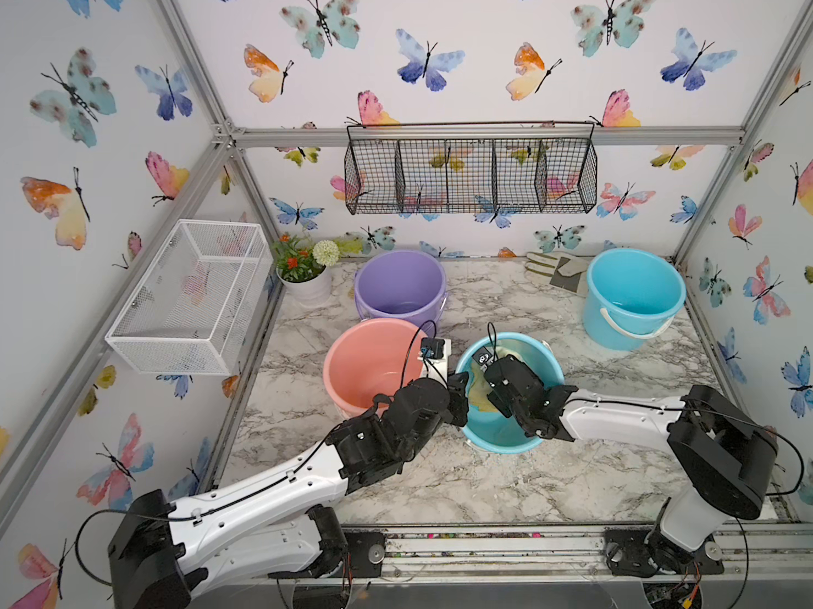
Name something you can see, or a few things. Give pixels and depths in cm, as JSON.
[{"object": "potted flower plant", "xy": [302, 268], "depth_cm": 102.0}]
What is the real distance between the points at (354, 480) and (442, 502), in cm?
37.1
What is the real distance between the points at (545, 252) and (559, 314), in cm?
23.4
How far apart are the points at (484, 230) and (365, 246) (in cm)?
35.7
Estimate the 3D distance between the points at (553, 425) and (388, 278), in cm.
50.7
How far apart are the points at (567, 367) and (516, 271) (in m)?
0.338
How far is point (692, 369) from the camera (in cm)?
100.6
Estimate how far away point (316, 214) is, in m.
1.155
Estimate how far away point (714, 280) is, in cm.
111.3
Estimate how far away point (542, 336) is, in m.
1.065
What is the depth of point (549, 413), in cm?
63.8
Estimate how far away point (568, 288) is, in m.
1.159
